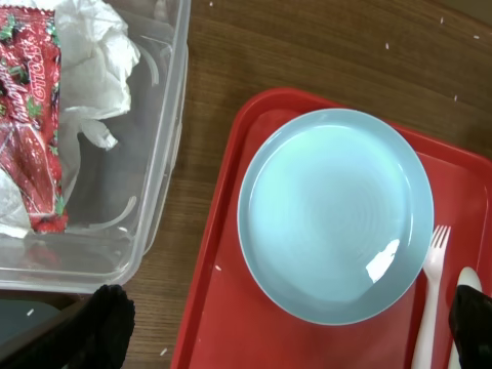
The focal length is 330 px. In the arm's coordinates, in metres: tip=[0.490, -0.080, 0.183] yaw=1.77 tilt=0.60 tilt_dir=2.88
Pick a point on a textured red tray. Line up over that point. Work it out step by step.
Textured red tray: pixel (240, 333)
Spot straight below the gripper: (223, 241)
Gap right in the image ≈ 0.016 m
Gap up in the image ≈ -0.077 m
Image right, in the arm's axes = (cos(yaw), sin(yaw)) = (cos(1.77), sin(1.77)) = (-0.198, 0.980)
Image up, in the arm's axes = (-sin(yaw), cos(yaw)) = (-0.980, -0.198)
Move = gap right · image right + gap up · image up = 0.016 · (-0.198, 0.980) + (-0.077) · (-0.980, -0.198) = (0.072, 0.031) m
Goal = tip + move = (0.490, -0.080) + (0.072, 0.031) = (0.562, -0.049) m
Length of the move = √(0.072² + 0.031²) = 0.078 m
Lined up before the move (within 0.02 m)? 0.078 ≥ 0.02, so no
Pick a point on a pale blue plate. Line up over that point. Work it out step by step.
Pale blue plate: pixel (335, 216)
Spot straight below the gripper: (223, 241)
Gap right in the image ≈ 0.100 m
Gap up in the image ≈ 0.022 m
Image right, in the arm's axes = (cos(yaw), sin(yaw)) = (cos(1.77), sin(1.77)) = (-0.198, 0.980)
Image up, in the arm's axes = (-sin(yaw), cos(yaw)) = (-0.980, -0.198)
Move = gap right · image right + gap up · image up = 0.100 · (-0.198, 0.980) + 0.022 · (-0.980, -0.198) = (-0.041, 0.094) m
Goal = tip + move = (0.490, -0.080) + (-0.041, 0.094) = (0.449, 0.014) m
Length of the move = √((-0.041)² + 0.094²) = 0.103 m
Lined up before the move (within 0.02 m)? 0.103 ≥ 0.02, so no
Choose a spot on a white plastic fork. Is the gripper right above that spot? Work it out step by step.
White plastic fork: pixel (433, 265)
Spot straight below the gripper: (223, 241)
Gap right in the image ≈ 0.204 m
Gap up in the image ≈ -0.026 m
Image right, in the arm's axes = (cos(yaw), sin(yaw)) = (cos(1.77), sin(1.77)) = (-0.198, 0.980)
Image up, in the arm's axes = (-sin(yaw), cos(yaw)) = (-0.980, -0.198)
Move = gap right · image right + gap up · image up = 0.204 · (-0.198, 0.980) + (-0.026) · (-0.980, -0.198) = (-0.015, 0.205) m
Goal = tip + move = (0.490, -0.080) + (-0.015, 0.205) = (0.475, 0.125) m
Length of the move = √((-0.015)² + 0.205²) = 0.206 m
Lined up (within 0.02 m)? 0.206 ≥ 0.02, so no
